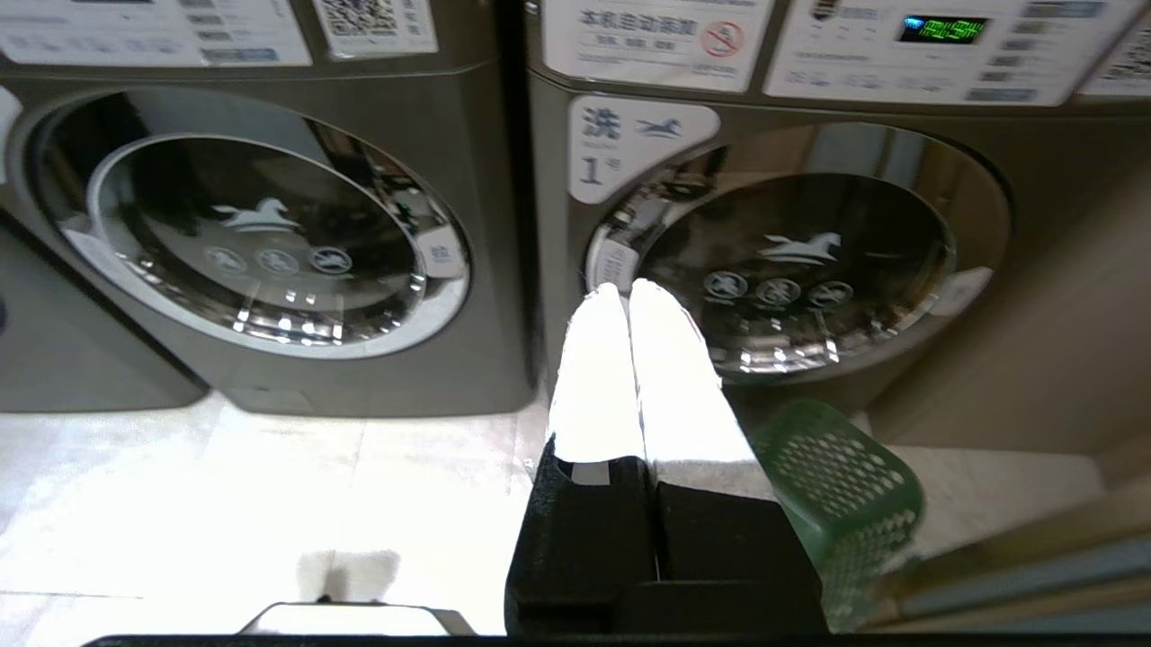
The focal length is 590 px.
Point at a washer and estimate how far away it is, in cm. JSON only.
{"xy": [816, 158], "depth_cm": 61.4}
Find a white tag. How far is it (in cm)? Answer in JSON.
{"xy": [681, 43], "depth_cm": 51.3}
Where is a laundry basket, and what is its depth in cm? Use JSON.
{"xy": [849, 492], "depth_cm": 106.2}
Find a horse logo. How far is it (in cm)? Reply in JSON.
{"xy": [809, 252], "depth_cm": 75.0}
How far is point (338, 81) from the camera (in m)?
0.573
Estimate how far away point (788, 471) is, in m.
1.156
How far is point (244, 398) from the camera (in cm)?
119.0
